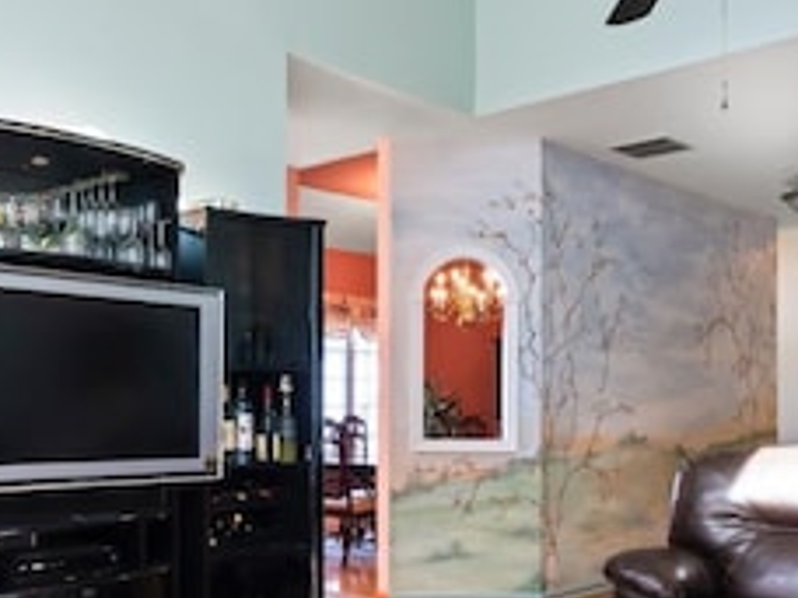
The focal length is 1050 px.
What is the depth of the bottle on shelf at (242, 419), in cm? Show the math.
Opposite edges: (242, 384), (241, 464)
Physical size ≈ 31.6 cm
Size in pixels = √((242 - 241)² + (464 - 384)²) = 80 px
Depth = focal length · physical size / size in pixels = 1050 · 31.6 / 80 = 414.8 cm
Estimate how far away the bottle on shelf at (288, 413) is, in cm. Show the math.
Opposite edges: (288, 374), (287, 464)
Physical size ≈ 36.7 cm
Size in pixels = √((288 - 287)² + (464 - 374)²) = 90 px
Depth = focal length · physical size / size in pixels = 1050 · 36.7 / 90 = 428.2 cm
